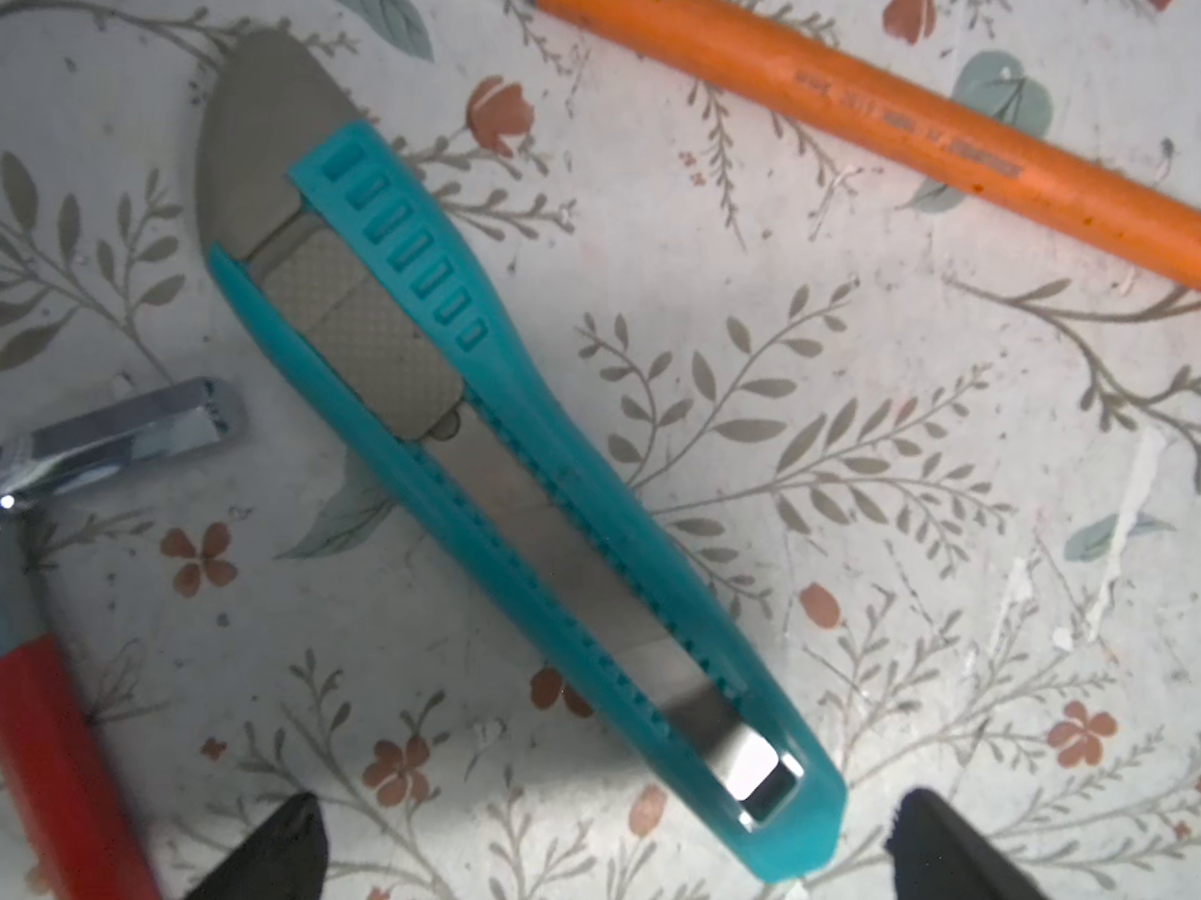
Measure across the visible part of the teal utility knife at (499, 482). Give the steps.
Physical span ≈ 15.6 cm
Edge pixels: (213, 92), (789, 877)
Span in the image = √((789 − 213)² + (877 − 92)²) = 974 px
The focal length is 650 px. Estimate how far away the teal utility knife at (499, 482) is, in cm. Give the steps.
Depth = focal length × physical span / span in the image = 650 × 15.6 / 974 = 10.4 cm
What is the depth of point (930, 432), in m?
0.126
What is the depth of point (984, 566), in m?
0.129
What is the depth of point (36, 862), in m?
0.113
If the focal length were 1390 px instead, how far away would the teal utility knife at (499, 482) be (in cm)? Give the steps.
Depth = focal length × physical span / span in the image = 1390 × 15.6 / 974 = 22.3 cm
